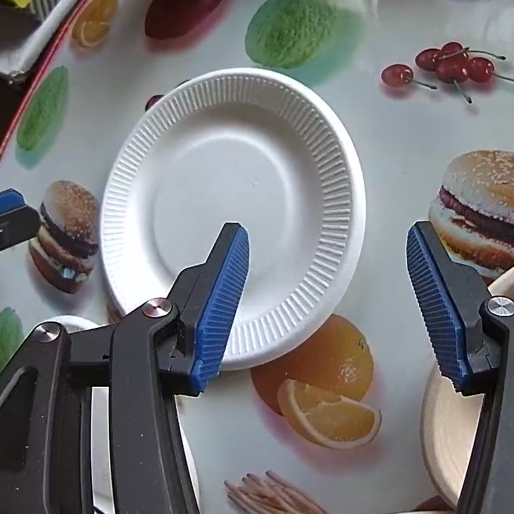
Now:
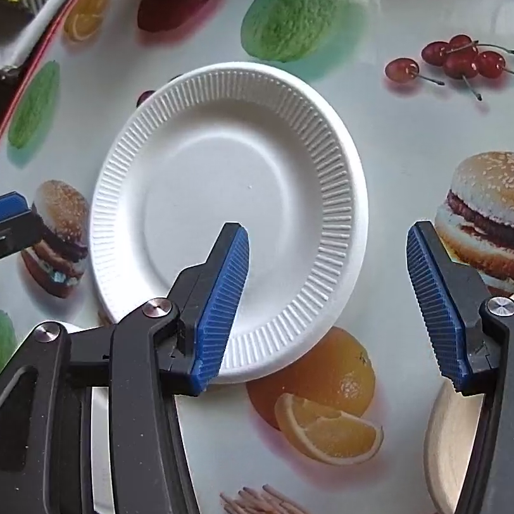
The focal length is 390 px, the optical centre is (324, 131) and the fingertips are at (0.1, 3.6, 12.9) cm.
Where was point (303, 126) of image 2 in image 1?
[305, 127]
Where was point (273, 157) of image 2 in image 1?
[277, 157]
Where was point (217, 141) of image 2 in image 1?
[223, 142]
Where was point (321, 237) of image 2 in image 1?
[322, 230]
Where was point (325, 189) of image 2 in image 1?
[325, 185]
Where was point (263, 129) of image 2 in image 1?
[268, 130]
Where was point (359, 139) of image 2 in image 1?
[357, 140]
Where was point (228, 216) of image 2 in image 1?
[230, 215]
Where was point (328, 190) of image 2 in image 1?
[328, 185]
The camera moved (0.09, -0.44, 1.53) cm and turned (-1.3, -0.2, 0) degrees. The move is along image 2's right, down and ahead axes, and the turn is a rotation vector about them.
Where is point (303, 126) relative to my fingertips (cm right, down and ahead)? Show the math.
Same point in image 1: (305, 127)
Lens distortion: small
With the camera's turn undone = (305, 127) rotated by (1.3, 0.2, 0) degrees = (306, 118)
Parallax in y = 118 − 126 = -8 px, too small to triangulate
Estimated depth ≈ 19.8 cm
Right of the camera = (x − centre x) × depth / focal length = (303 − 324) × 19.8 / 390 = -1.1 cm
Down from the camera = (y − centre y) × depth / focal length = (126 − 131) × 19.8 / 390 = -0.3 cm
From the fingertips = (right, down, depth) − fingertips = (-1.1, -0.3, 19.8) − (0.1, 3.6, 12.9) = (-1.2, -3.9, 6.9) cm
Would closing now pinch that exact spot? no
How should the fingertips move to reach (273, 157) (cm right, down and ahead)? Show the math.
Same point in image 1: (277, 157)
Lens distortion: small
With the camera's turn undone = (277, 157) rotated by (1.3, 0.2, 0) degrees = (278, 148)
Parallax in y = 148 − 157 = -9 px, too small to triangulate
Estimated depth ≈ 20.6 cm
Right of the camera = (x − centre x) × depth / focal length = (273 − 324) × 20.6 / 390 = -2.7 cm
Down from the camera = (y − centre y) × depth / focal length = (157 − 131) × 20.6 / 390 = 1.4 cm
From the fingertips = (right, down, depth) − fingertips = (-2.7, 1.4, 20.6) − (0.1, 3.6, 12.9) = (-2.8, -2.2, 7.7) cm
Would closing now pinch that exact spot? no
